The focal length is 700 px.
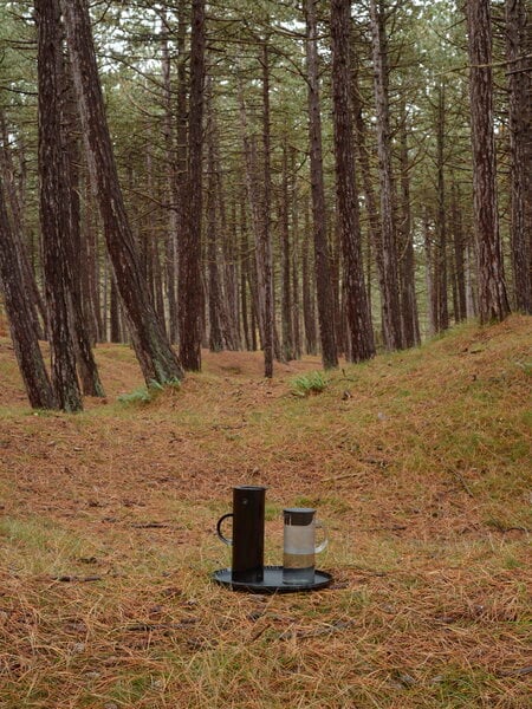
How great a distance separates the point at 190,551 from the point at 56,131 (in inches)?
365

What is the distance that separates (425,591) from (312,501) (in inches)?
140

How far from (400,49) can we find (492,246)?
34.3ft

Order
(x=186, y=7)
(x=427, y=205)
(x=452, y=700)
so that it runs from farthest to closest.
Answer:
(x=427, y=205), (x=186, y=7), (x=452, y=700)

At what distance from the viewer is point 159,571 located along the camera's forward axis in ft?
14.6

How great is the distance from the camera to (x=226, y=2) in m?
18.2

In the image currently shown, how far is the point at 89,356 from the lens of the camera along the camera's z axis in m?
16.1

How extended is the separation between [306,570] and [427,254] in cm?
3148

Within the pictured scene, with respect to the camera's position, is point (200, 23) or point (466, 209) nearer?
point (200, 23)

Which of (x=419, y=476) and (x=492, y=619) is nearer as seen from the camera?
(x=492, y=619)

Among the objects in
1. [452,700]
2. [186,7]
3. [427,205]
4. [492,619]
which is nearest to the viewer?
[452,700]

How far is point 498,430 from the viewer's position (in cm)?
831

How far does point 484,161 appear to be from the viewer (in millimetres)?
11430

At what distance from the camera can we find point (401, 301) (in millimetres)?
31281

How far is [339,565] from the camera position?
4.73 meters

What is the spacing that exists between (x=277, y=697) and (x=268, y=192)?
1805 centimetres

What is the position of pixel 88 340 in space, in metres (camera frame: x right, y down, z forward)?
(-4.12, -0.31, 16.11)

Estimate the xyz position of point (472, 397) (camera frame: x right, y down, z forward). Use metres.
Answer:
(2.68, 0.56, 9.05)

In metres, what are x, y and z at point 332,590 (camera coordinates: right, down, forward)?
(0.40, 1.40, 4.12)

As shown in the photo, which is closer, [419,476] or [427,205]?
[419,476]

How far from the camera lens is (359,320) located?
1382 centimetres

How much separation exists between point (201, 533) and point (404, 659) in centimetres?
295

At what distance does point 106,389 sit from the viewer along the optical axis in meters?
19.0
